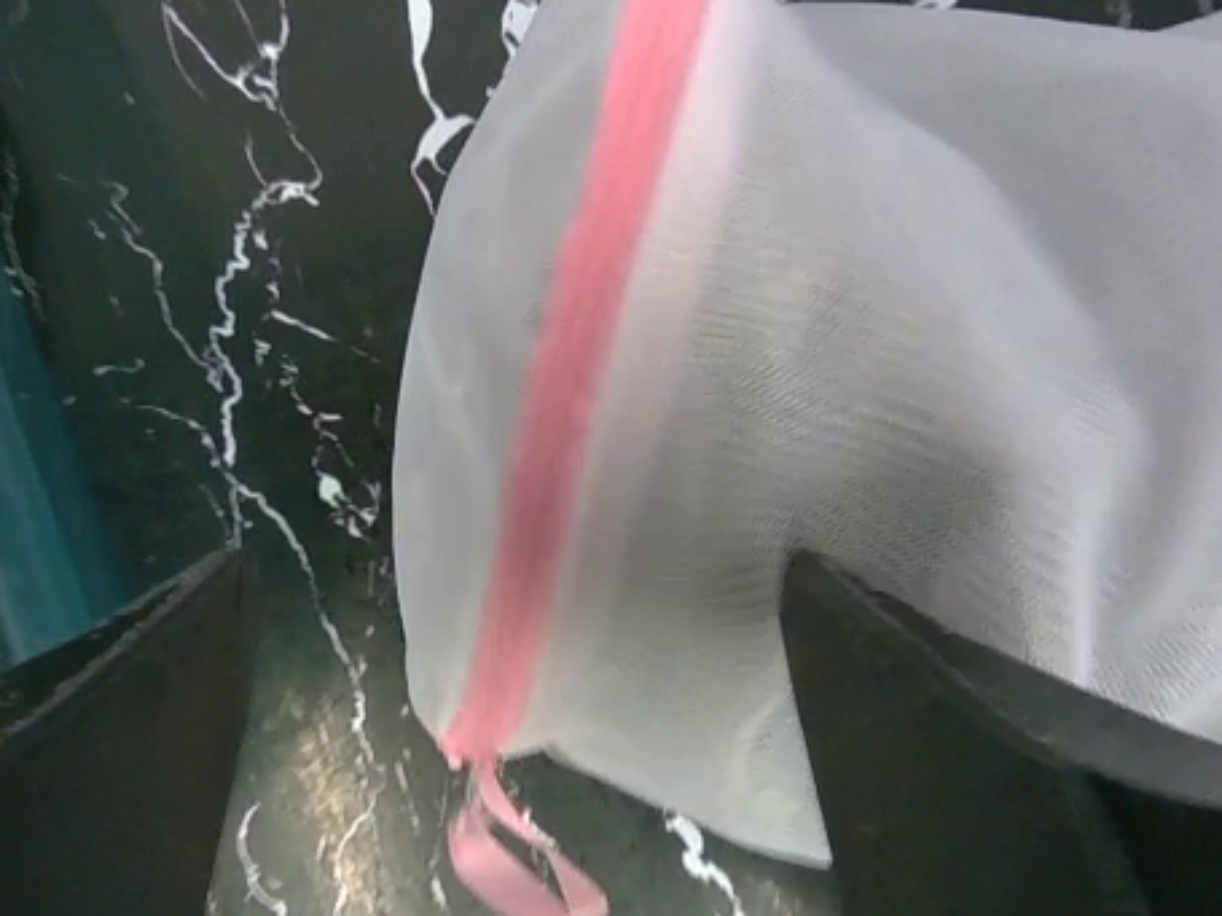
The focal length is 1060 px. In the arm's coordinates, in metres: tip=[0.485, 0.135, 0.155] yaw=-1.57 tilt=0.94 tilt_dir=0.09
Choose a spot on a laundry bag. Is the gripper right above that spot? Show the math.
Laundry bag: at (691, 261)
Spot straight below the gripper: (515, 577)
Error right in the picture ≈ 0.025 m
Error up in the picture ≈ 0.041 m
Picture right, in the arm's axes = (cos(yaw), sin(yaw)) = (cos(-1.57), sin(-1.57)) = (0.001, -1.000)
Picture up, in the arm's axes = (-sin(yaw), cos(yaw)) = (1.000, 0.001)
Move = error right · picture right + error up · picture up = 0.025 · (0.001, -1.000) + 0.041 · (1.000, 0.001) = (0.041, -0.025) m
Goal = tip + move = (0.485, 0.135) + (0.041, -0.025) = (0.526, 0.110) m
Distance to move = √(0.041² + (-0.025)²) = 0.048 m
Lined up (within 0.02 m)? 0.048 ≥ 0.02, so no
